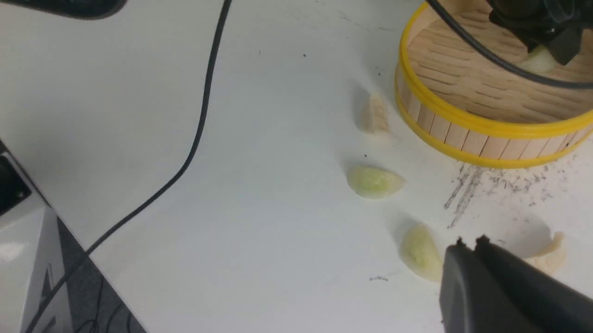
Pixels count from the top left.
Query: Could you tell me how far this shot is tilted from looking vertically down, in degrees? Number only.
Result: 34
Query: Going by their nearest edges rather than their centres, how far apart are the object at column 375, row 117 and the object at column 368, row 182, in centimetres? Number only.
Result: 6.1
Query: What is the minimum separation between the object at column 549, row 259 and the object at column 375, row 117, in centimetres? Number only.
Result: 19.2
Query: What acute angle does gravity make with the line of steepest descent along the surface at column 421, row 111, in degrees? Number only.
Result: 0
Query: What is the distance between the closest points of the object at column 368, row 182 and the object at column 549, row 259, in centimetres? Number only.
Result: 12.9
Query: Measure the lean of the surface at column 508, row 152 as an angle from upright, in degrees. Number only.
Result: 0
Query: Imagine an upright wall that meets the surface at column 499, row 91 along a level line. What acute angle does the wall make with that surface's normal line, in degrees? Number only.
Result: 2
